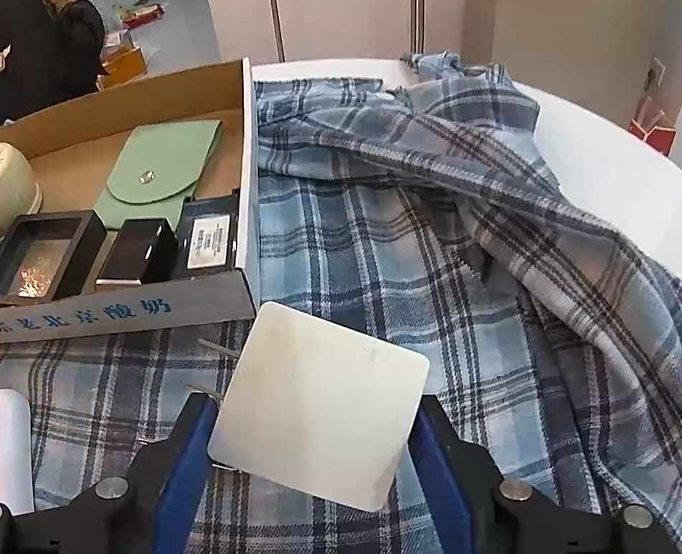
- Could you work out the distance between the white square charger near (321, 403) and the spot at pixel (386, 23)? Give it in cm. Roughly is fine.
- 166 centimetres
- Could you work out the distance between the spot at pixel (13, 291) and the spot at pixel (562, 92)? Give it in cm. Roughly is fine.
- 138 centimetres
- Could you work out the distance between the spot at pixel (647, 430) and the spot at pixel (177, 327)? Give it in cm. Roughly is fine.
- 21 centimetres
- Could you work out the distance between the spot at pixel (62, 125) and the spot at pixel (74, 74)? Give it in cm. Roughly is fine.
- 127 centimetres
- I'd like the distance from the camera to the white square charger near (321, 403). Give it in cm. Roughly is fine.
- 11 centimetres
